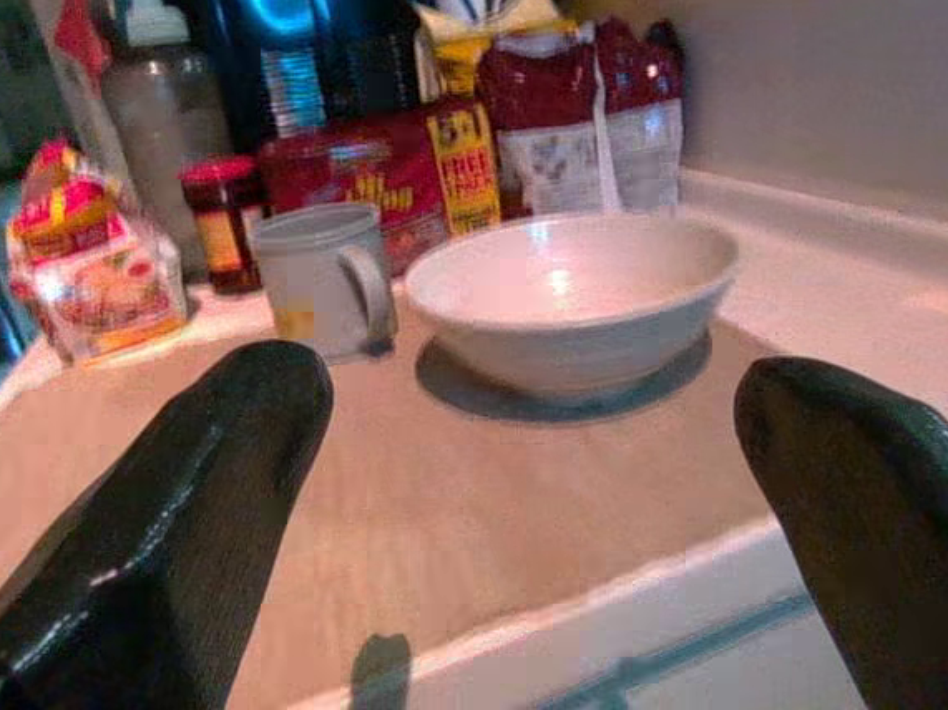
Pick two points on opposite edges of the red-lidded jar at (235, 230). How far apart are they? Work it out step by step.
Real span: about 10.7 cm
Edges: (214, 160), (254, 290)
Span in the image = sqrt((254 - 214)^2 + (290 - 160)^2) = 136 px
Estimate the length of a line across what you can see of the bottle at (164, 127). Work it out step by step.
Real span: about 8.5 cm
Edges: (121, 143), (221, 108)
Span in the image = sqrt((221 - 121)^2 + (143 - 108)^2) = 106 px
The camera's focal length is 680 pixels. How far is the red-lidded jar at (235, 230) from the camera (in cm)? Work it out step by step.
Depth = focal length * real span / span in the image = 680 * 10.7 / 136 = 53.5 cm
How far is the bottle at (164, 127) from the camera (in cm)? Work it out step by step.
Depth = focal length * real span / span in the image = 680 * 8.5 / 106 = 54.5 cm
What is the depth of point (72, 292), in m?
0.447
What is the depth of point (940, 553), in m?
0.063
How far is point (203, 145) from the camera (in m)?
0.562
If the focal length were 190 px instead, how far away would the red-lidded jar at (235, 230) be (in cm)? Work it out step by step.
Depth = focal length * real span / span in the image = 190 * 10.7 / 136 = 14.9 cm
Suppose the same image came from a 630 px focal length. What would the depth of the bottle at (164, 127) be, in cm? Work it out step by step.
Depth = focal length * real span / span in the image = 630 * 8.5 / 106 = 50.5 cm
